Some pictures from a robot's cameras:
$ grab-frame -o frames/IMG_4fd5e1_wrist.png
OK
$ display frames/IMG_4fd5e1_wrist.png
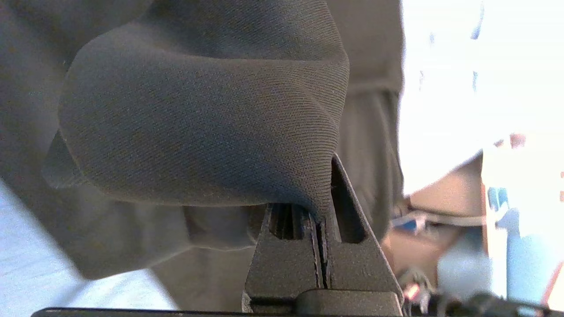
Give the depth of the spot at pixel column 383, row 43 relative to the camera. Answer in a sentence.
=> The spot at pixel column 383, row 43 has a depth from the camera of 43.7 centimeters.
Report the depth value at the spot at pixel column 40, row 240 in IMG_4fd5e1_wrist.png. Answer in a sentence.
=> The estimated depth of the spot at pixel column 40, row 240 in IMG_4fd5e1_wrist.png from the camera is 24.4 centimeters.
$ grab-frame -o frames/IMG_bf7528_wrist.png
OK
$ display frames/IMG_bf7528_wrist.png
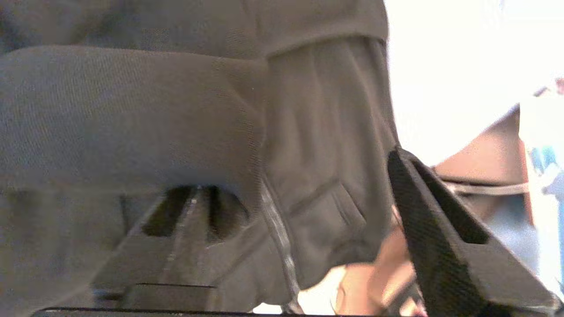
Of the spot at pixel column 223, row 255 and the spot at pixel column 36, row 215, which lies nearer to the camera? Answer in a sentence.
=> Of the spot at pixel column 223, row 255 and the spot at pixel column 36, row 215, nearest the camera position is the spot at pixel column 36, row 215.
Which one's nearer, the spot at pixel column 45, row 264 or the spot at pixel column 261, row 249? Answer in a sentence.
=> In this photo, of the spot at pixel column 45, row 264 and the spot at pixel column 261, row 249, the one closer to the camera is the spot at pixel column 45, row 264.
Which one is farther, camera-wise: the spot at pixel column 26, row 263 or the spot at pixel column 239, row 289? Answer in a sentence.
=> Between the spot at pixel column 26, row 263 and the spot at pixel column 239, row 289, the object deeper in the scene is the spot at pixel column 239, row 289.
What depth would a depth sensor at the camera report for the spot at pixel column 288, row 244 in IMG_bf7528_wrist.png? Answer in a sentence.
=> The camera sees the spot at pixel column 288, row 244 in IMG_bf7528_wrist.png at a depth of 34.1 centimeters.
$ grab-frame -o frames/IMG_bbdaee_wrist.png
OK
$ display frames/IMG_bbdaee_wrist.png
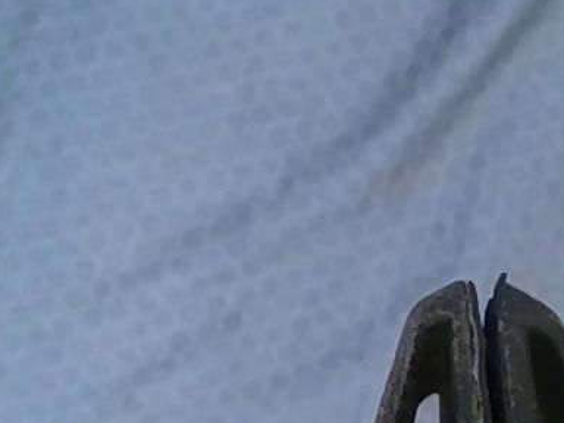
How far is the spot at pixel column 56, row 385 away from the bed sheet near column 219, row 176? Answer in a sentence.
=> The distance of the spot at pixel column 56, row 385 from the bed sheet near column 219, row 176 is about 7.7 centimeters.
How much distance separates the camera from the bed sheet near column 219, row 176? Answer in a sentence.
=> The z-distance from the camera to the bed sheet near column 219, row 176 is 27.8 centimeters.
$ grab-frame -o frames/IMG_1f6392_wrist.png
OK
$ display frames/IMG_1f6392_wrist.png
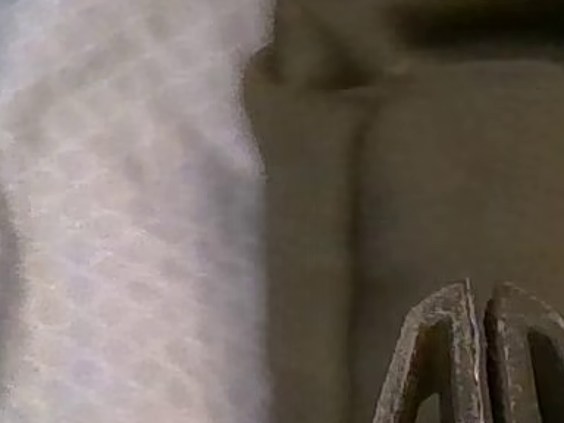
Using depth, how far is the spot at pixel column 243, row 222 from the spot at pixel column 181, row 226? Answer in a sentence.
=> Going straight from the spot at pixel column 243, row 222 to the spot at pixel column 181, row 226 covers 1.2 centimeters.
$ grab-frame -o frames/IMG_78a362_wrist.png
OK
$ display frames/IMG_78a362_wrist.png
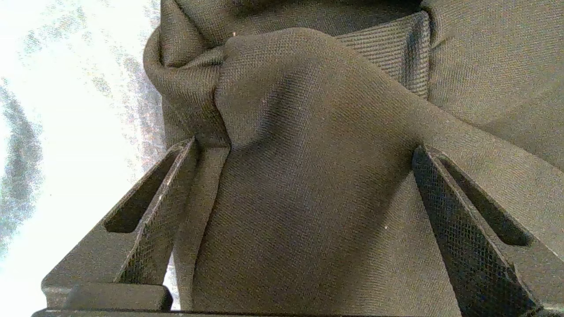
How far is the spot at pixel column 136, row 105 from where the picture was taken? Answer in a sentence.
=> In camera coordinates, the spot at pixel column 136, row 105 has a depth of 12.2 centimeters.
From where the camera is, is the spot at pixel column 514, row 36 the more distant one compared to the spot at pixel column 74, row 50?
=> Yes
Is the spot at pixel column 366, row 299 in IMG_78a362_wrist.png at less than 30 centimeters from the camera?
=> Yes
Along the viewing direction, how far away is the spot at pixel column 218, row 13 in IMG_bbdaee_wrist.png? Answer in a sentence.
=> Relative to the camera, the spot at pixel column 218, row 13 in IMG_bbdaee_wrist.png sits at a depth of 27.6 centimeters.
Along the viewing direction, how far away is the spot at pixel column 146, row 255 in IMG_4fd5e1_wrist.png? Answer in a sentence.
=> The distance from the camera to the spot at pixel column 146, row 255 in IMG_4fd5e1_wrist.png is 26.9 centimeters.
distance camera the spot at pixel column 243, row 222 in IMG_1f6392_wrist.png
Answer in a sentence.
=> The camera sees the spot at pixel column 243, row 222 in IMG_1f6392_wrist.png at a depth of 19.6 centimeters.
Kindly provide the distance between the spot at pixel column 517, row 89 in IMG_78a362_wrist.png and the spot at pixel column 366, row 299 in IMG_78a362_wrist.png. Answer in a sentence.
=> The vector from the spot at pixel column 517, row 89 in IMG_78a362_wrist.png to the spot at pixel column 366, row 299 in IMG_78a362_wrist.png has a length of 13.3 centimeters.
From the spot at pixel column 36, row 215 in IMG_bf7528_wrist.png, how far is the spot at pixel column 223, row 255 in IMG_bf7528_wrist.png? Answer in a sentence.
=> Measured in 3D, the distance from the spot at pixel column 36, row 215 in IMG_bf7528_wrist.png to the spot at pixel column 223, row 255 in IMG_bf7528_wrist.png is 15.1 centimeters.
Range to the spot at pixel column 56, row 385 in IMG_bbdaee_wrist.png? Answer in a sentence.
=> The distance from the camera to the spot at pixel column 56, row 385 in IMG_bbdaee_wrist.png is 28.1 centimeters.
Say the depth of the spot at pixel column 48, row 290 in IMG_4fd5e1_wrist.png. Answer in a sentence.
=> The range from the camera to the spot at pixel column 48, row 290 in IMG_4fd5e1_wrist.png is 25.2 centimeters.
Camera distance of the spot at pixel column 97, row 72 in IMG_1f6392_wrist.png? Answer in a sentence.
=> Looking through the camera, the spot at pixel column 97, row 72 in IMG_1f6392_wrist.png is about 19.4 centimeters away.
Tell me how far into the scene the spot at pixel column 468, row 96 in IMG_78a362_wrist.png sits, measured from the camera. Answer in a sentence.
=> The spot at pixel column 468, row 96 in IMG_78a362_wrist.png is at a depth of 14.0 centimeters.
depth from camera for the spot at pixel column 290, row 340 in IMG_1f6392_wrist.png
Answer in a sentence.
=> The camera is separated from the spot at pixel column 290, row 340 in IMG_1f6392_wrist.png by 18.7 centimeters.
